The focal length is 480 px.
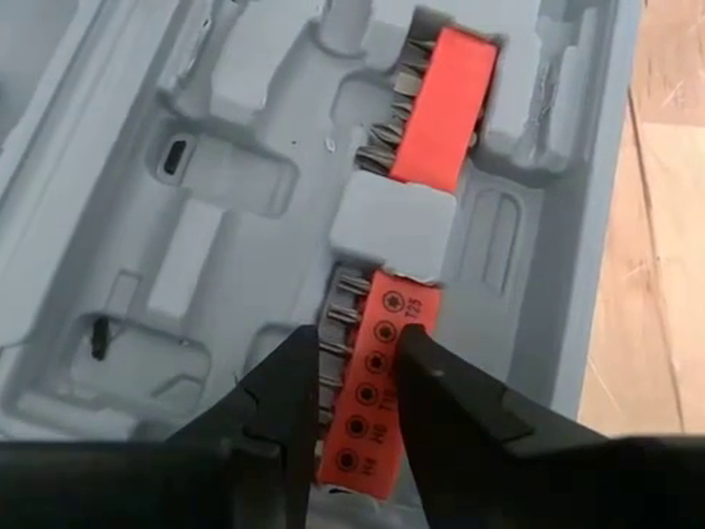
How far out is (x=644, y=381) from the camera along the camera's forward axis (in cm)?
12.1

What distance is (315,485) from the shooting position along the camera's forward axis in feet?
0.309

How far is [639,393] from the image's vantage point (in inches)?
4.75

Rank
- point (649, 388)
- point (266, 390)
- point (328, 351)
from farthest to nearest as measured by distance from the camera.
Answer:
1. point (649, 388)
2. point (328, 351)
3. point (266, 390)

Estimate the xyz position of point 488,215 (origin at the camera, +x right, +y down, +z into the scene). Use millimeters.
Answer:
(32, -12, 115)

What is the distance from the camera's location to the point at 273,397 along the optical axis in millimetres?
68

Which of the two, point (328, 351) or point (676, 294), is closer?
point (328, 351)

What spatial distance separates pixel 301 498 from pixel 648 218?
0.113m

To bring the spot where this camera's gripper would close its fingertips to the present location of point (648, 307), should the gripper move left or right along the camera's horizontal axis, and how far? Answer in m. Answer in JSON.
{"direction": "right", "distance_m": 0.073}

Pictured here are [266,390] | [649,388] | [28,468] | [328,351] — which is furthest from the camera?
[649,388]

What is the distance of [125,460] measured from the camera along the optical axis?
0.033 meters

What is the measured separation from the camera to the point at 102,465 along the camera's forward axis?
33mm

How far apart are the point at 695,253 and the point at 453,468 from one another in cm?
10.0

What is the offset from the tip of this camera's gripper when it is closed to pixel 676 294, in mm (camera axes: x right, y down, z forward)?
(81, -12, 17)

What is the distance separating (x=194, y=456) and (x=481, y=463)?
44 millimetres

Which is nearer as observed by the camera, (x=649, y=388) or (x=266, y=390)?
(x=266, y=390)

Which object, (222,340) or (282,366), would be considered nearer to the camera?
(282,366)

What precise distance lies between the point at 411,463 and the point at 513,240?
57 millimetres

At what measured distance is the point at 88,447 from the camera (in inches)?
1.30

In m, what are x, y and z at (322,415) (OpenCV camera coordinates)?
(-0.006, 0.031, 0.096)

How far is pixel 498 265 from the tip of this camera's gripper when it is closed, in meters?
0.038

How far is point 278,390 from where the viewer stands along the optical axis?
0.233 feet

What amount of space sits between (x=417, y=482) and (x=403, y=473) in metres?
0.012

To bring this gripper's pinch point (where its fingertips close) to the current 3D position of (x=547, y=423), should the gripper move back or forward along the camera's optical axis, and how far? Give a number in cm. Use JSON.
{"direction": "back", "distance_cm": 4.5}

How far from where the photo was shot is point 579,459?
0.148 feet

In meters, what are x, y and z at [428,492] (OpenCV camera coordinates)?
(0.013, 0.040, 0.083)

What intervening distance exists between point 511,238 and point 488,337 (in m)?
0.024
